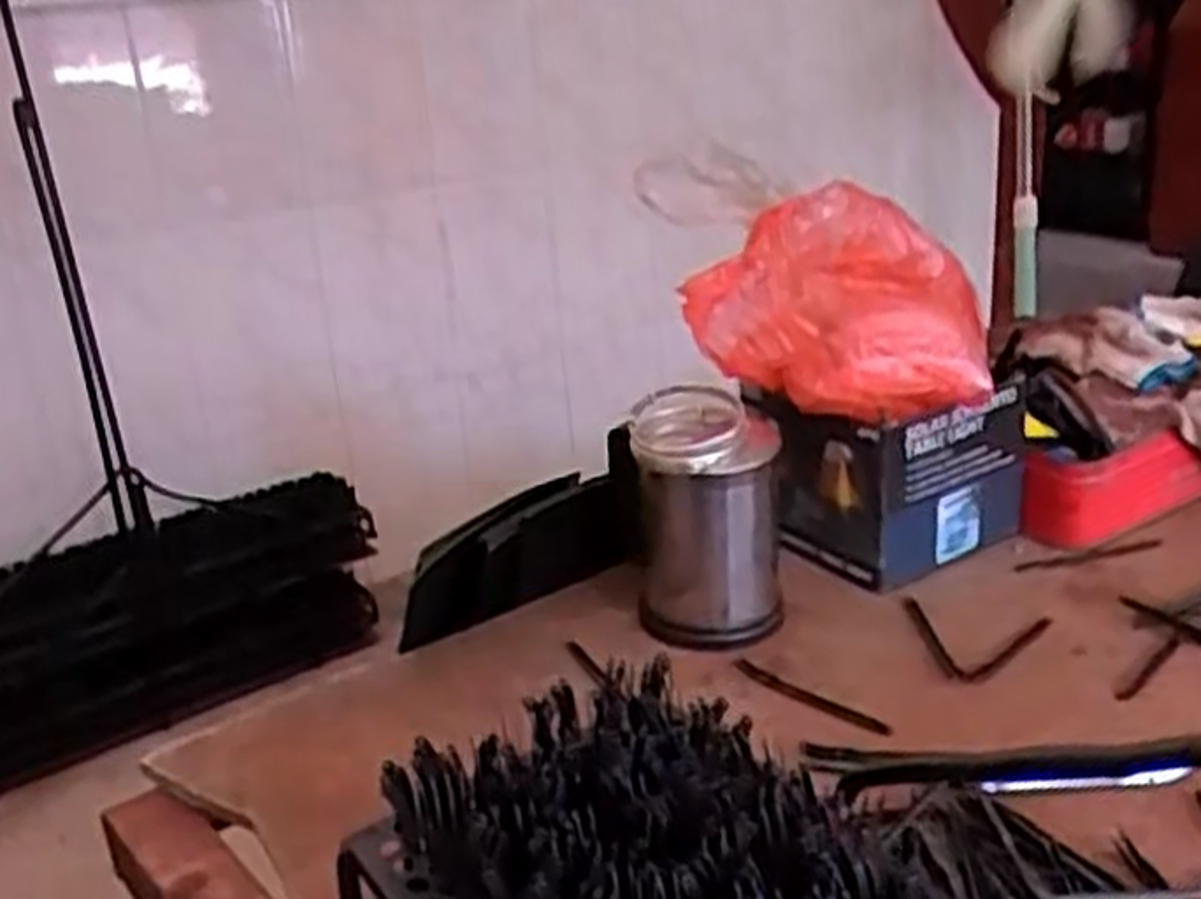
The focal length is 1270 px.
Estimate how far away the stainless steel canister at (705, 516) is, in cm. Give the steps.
Endpoints: (703, 385), (707, 648)
Physical size ~ 14.8 cm
Size in the image = sqrt((707 - 703)**2 + (648 - 385)**2) = 263 px
Depth = focal length * physical size / size in the image = 1270 * 14.8 / 263 = 71.5 cm
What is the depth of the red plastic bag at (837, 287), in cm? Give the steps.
Endpoints: (680, 301), (979, 301)
Physical size ~ 18.0 cm
Size in the image = 979 - 680 = 299 px
Depth = focal length * physical size / size in the image = 1270 * 18.0 / 299 = 76.5 cm
